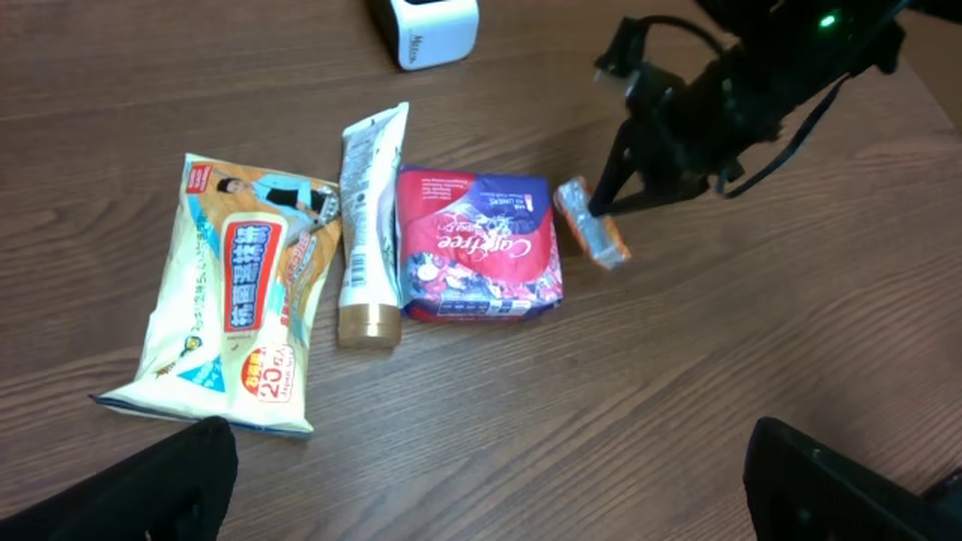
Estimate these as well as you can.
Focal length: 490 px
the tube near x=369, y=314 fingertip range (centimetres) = 27.5
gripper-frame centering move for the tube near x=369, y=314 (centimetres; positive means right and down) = (-8.3, 11.3)
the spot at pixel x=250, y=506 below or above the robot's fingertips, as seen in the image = below
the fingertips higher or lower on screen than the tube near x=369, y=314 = lower
